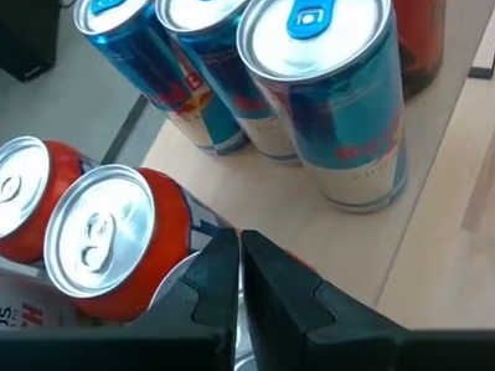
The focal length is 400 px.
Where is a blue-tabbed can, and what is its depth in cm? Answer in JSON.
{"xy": [318, 29], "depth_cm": 13.2}
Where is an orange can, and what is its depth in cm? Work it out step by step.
Pixel: (130, 222)
Endpoints: (65, 292), (172, 181)
Span in pixels = sqrt((172 - 65)**2 + (292 - 181)**2) = 154 px
Real span ~ 6.0 cm
Depth = focal length * real span / span in pixels = 400 * 6.0 / 154 = 15.6 cm
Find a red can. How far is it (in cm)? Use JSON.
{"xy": [29, 173], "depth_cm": 19.3}
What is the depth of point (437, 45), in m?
0.21
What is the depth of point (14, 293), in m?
0.21
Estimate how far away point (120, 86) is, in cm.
194.2
